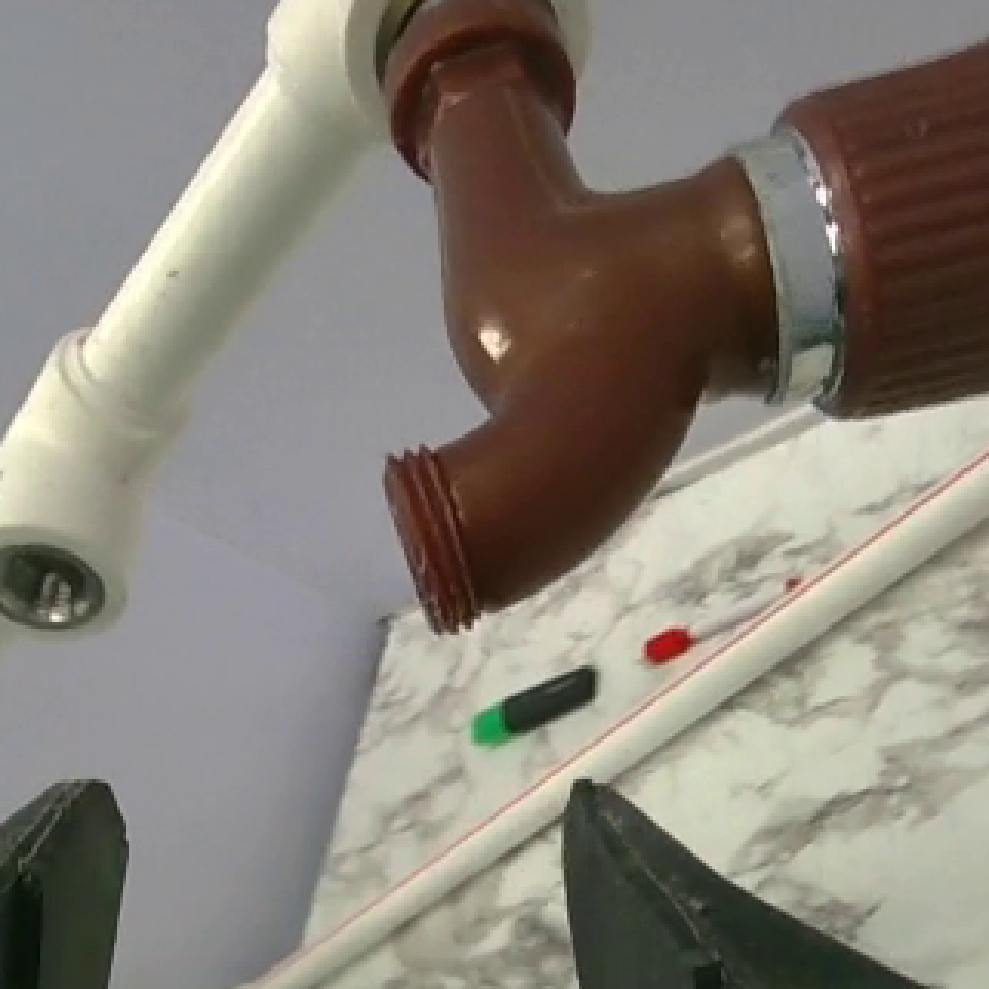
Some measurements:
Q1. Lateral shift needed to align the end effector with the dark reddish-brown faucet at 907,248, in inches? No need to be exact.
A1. Should be 2 inches right.

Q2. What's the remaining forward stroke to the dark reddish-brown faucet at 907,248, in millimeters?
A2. About 25 millimeters.

